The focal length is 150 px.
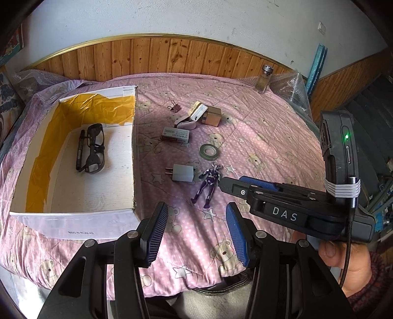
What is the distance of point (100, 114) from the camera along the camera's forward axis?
33.0cm

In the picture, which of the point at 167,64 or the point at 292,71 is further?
the point at 292,71

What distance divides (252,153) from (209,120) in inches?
6.30

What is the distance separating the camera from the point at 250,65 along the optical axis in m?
0.704

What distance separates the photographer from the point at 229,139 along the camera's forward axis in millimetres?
428

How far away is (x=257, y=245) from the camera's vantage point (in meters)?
0.071

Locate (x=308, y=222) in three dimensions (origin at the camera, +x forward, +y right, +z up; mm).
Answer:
(81, 81, -40)

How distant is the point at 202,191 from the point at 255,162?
7.15 inches

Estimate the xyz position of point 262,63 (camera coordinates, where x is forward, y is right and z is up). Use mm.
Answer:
(698, 405, 627)

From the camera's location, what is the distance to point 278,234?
0.269 meters

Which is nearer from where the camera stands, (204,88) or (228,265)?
(228,265)

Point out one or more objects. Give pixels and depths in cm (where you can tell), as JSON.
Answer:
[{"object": "white charger plug", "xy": [182, 172], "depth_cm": 30.2}, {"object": "white cardboard box", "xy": [134, 157]}, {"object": "stapler", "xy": [187, 122], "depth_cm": 40.8}, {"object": "glass jar", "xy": [264, 78]}, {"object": "small printed box", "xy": [175, 135], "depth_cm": 37.3}, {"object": "binder clip", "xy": [174, 107], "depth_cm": 46.3}]

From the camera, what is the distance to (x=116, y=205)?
0.250 m

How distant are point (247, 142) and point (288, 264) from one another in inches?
16.30

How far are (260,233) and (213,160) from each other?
11.62 inches

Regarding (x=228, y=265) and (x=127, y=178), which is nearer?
(x=228, y=265)

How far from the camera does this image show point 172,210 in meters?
0.269

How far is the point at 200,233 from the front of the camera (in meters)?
0.244
